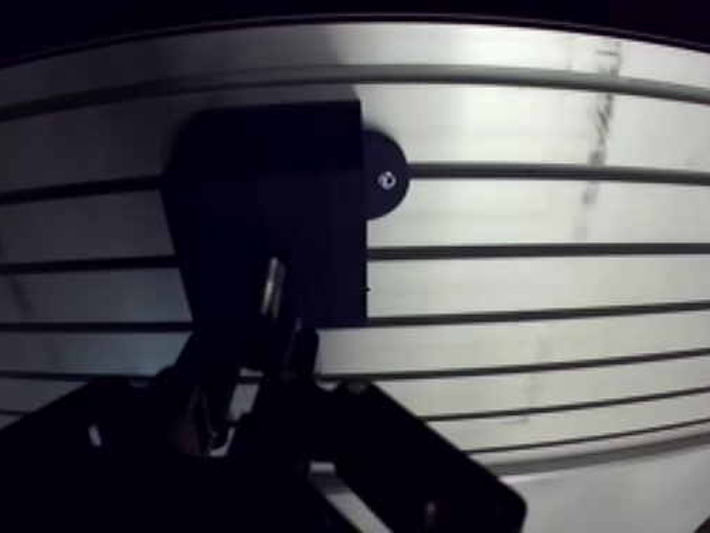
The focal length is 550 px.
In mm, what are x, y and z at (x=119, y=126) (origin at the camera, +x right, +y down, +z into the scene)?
(-114, -69, 241)

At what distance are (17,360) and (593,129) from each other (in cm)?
40.4

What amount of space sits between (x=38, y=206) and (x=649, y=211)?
34.5 centimetres

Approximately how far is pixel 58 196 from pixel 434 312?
0.741 ft

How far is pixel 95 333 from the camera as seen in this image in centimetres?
32.4

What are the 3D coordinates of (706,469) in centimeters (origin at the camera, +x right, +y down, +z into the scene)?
(37.2, 21.2, 45.6)

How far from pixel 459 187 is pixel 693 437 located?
14.97 inches

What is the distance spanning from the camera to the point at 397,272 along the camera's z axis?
0.30m

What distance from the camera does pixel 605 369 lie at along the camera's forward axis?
360mm

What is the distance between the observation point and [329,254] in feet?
0.67

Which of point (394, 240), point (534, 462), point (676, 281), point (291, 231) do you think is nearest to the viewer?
point (291, 231)

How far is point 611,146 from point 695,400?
281mm

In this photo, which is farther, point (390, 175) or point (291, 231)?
point (390, 175)

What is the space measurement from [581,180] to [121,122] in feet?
0.77

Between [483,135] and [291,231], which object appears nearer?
[291,231]

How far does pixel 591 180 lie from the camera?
267 mm

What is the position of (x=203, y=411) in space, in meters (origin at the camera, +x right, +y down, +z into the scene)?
(-0.039, 0.038, 0.134)

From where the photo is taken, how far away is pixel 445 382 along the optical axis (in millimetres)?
360

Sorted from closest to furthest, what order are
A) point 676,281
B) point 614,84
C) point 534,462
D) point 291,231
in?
point 291,231 < point 614,84 < point 676,281 < point 534,462

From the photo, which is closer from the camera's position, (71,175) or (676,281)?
(71,175)

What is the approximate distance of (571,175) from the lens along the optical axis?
0.873ft

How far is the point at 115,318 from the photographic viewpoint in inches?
12.45

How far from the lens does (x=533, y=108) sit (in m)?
0.24
